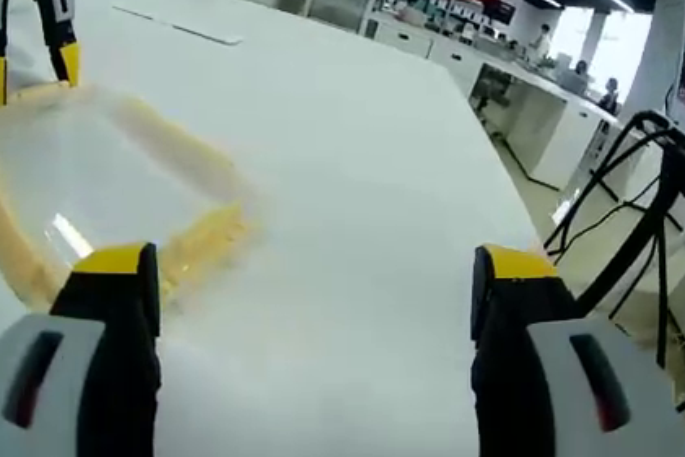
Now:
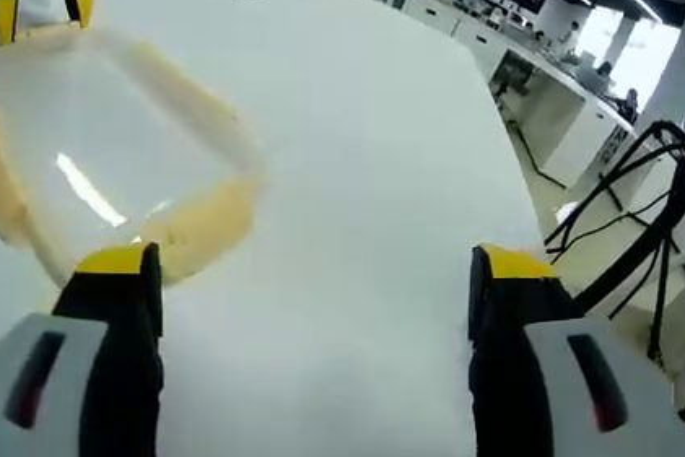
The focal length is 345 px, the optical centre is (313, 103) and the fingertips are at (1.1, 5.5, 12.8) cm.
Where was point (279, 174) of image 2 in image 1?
[271, 208]
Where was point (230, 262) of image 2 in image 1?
[227, 290]
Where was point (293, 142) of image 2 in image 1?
[285, 180]
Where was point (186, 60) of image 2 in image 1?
[175, 113]
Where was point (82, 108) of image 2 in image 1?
[79, 165]
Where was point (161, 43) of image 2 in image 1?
[150, 96]
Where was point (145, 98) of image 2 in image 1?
[140, 151]
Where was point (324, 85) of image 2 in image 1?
[309, 124]
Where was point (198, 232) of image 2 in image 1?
[195, 266]
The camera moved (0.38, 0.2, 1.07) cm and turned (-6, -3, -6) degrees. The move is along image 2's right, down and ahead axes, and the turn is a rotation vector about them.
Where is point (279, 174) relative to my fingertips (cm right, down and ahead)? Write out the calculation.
Same point in image 1: (271, 208)
Lens distortion: small
With the camera's turn undone = (271, 208) rotated by (6, 3, 6) degrees = (281, 165)
Parallax in y = 165 - 174 = -9 px, too small to triangulate
Depth ≈ 20.7 cm
Right of the camera ≈ -2.1 cm
Down from the camera ≈ 4.4 cm
From the fingertips = (right, down, depth) - fingertips = (-2.1, 4.4, 20.7) - (1.1, 5.5, 12.8) = (-3.2, -1.1, 7.9) cm
Between the fingers? no
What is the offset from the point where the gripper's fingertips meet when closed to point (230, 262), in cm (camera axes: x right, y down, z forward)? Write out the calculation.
Same point in image 1: (227, 290)
Lens distortion: too large to triangulate
Depth ≈ 14.1 cm
Right of the camera ≈ -3.8 cm
Down from the camera ≈ 7.2 cm
From the fingertips = (right, down, depth) - fingertips = (-3.8, 7.2, 14.1) - (1.1, 5.5, 12.8) = (-4.9, 1.7, 1.3) cm
Between the fingers? maybe
